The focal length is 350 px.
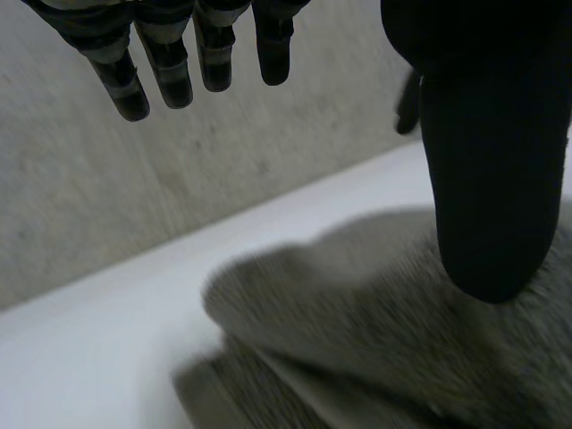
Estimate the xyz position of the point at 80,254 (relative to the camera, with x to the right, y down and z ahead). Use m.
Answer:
(-0.338, 0.060, 0.572)

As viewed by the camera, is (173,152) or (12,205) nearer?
(12,205)

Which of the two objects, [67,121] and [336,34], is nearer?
[67,121]

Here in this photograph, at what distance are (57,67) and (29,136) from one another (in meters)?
0.115

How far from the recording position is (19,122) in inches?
20.37

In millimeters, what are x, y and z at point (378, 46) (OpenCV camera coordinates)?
(219, -411, 835)

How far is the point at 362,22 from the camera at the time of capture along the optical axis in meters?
0.805

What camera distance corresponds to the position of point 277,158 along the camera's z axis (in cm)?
73.0

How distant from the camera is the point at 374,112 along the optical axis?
2.769 feet

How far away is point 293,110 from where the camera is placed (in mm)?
738

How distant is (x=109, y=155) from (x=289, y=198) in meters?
0.333

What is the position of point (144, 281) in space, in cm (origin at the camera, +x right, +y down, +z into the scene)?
(-20.5, 9.2, 50.4)

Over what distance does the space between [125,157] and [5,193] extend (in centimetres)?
17.6

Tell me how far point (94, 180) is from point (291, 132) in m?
0.386

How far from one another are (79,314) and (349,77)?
0.702m

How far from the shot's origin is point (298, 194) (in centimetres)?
72.3

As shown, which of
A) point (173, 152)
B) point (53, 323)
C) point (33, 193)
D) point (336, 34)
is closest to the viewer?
point (53, 323)

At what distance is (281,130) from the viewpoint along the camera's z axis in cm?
72.9

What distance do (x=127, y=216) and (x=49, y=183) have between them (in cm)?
12.4

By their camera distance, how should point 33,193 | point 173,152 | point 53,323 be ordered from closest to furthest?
1. point 53,323
2. point 33,193
3. point 173,152

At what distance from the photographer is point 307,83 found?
2.454 ft

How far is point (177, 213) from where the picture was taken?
64.1 cm
